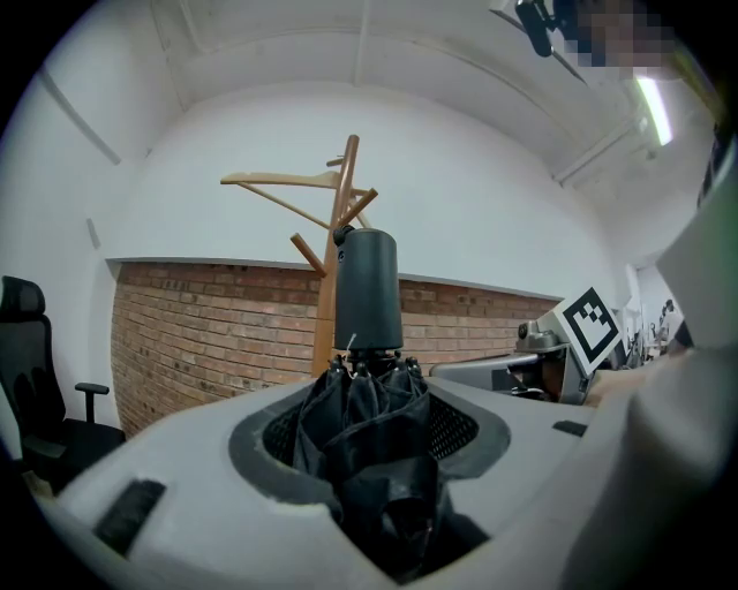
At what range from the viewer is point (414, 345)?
2.488 ft

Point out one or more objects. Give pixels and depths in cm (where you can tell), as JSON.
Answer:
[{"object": "coat stand", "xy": [344, 186], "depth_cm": 34.8}, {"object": "folded umbrella", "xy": [369, 301]}]

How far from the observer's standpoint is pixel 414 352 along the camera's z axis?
753 mm

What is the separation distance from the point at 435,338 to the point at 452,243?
1.444 feet

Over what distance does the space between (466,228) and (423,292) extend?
1.206 feet

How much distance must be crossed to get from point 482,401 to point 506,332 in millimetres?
1089

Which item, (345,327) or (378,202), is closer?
(345,327)

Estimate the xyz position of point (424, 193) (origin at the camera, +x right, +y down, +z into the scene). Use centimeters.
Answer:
(25.7, -47.3, 72.6)

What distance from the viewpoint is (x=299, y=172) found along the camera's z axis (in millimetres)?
663

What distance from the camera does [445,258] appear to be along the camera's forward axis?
27.21 inches

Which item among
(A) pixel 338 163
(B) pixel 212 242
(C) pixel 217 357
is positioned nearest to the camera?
(A) pixel 338 163

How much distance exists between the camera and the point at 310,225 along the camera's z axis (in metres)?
0.632

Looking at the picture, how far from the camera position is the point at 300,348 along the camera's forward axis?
68.7cm

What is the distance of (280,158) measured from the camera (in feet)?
2.176

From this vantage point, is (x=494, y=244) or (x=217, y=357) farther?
(x=494, y=244)

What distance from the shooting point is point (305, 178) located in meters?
0.308

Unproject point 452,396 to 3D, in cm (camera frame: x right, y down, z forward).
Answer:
(4.2, 5.3, 7.7)

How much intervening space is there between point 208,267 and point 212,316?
0.804 feet
